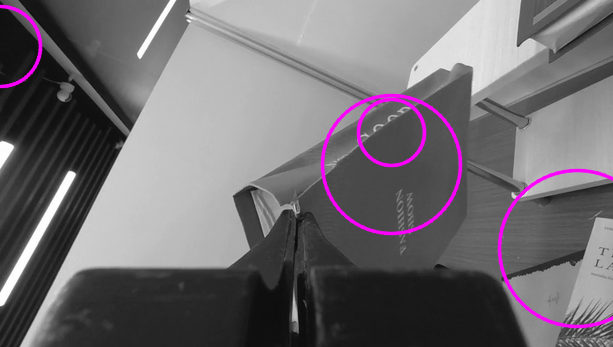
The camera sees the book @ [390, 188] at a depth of 0.177 metres.
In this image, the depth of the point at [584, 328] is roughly 0.425 metres.
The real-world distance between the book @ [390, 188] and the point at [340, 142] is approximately 0.039 metres.
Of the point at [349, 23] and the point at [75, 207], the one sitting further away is the point at [75, 207].
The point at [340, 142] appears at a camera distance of 0.168 metres.
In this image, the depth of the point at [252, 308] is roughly 0.039 metres.
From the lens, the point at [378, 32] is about 0.790 metres away.
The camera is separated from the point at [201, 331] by 0.030 metres.
